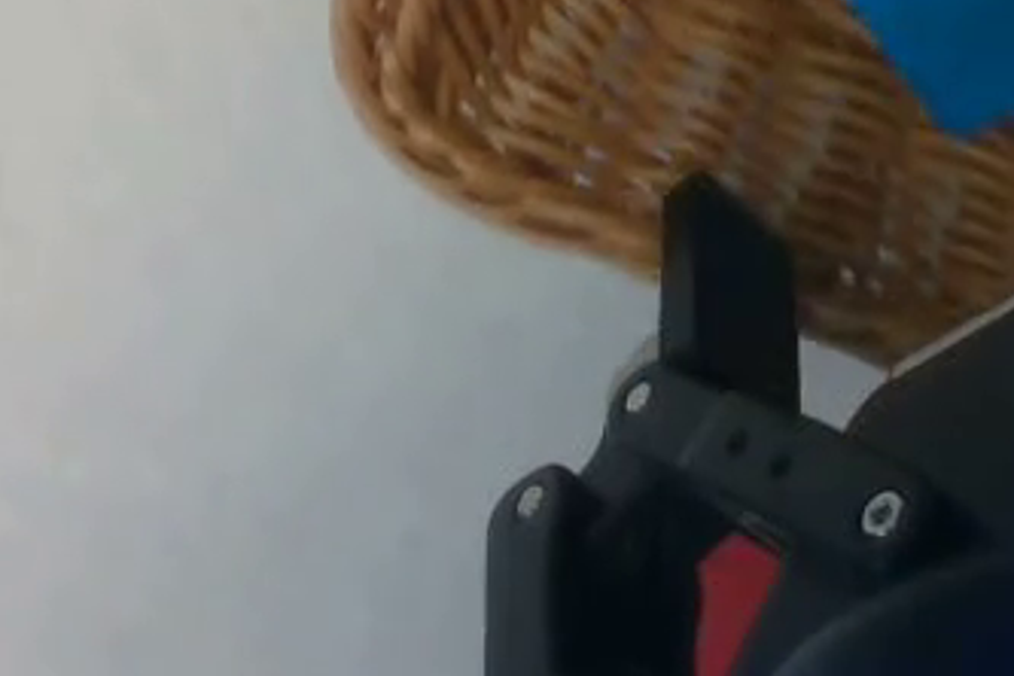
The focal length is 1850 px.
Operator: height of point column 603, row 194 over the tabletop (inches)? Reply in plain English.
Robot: Its height is 2.1 in.
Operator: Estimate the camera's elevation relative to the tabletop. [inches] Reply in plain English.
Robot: The camera is at 12.3 in.
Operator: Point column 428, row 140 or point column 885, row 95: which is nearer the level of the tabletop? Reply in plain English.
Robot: Point column 885, row 95 is lower.
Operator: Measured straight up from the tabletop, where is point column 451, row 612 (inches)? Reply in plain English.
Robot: It's 0.0 in up.
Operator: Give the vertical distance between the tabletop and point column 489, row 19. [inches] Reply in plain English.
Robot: Its height is 1.8 in.
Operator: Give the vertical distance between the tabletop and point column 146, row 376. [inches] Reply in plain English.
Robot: It's 0.0 in up.
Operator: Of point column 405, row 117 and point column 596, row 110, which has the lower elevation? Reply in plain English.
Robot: Point column 596, row 110 is lower.
